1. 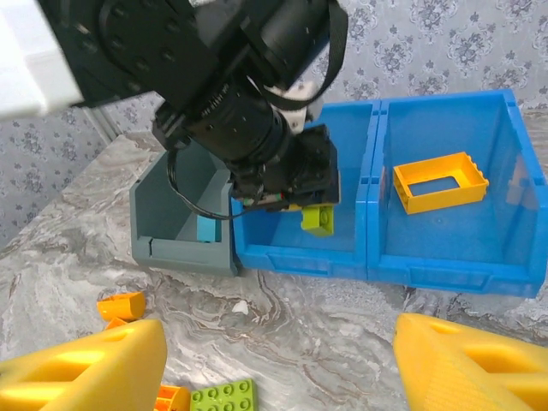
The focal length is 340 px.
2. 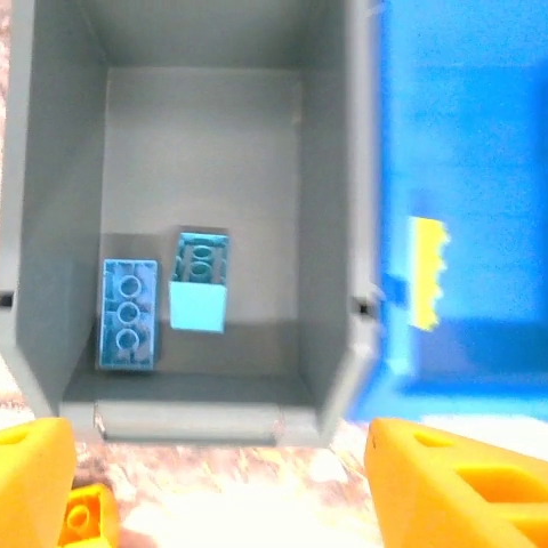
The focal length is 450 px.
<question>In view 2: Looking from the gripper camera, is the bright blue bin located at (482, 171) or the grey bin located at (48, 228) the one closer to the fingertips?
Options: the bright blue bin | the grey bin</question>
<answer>the grey bin</answer>
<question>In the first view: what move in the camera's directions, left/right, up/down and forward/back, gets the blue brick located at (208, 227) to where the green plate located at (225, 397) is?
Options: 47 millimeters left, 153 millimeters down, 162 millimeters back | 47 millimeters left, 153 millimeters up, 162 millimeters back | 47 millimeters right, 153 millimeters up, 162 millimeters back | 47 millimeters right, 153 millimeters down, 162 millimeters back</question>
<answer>47 millimeters right, 153 millimeters down, 162 millimeters back</answer>
